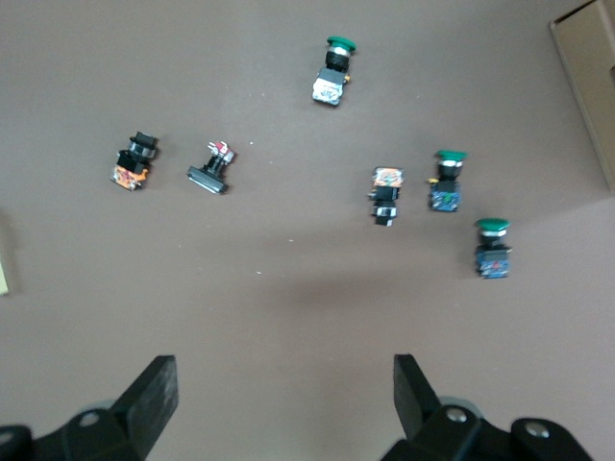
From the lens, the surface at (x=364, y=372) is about 564 mm away.
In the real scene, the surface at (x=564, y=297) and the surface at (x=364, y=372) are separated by 308 mm, point to point.
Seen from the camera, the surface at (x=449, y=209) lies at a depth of 492 mm.
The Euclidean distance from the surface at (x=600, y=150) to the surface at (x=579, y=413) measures 390 mm.
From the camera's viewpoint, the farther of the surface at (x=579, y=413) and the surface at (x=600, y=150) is the surface at (x=579, y=413).
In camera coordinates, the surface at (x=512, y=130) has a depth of 489 mm.
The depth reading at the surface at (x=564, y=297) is 527 mm.
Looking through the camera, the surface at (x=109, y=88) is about 506 mm away.
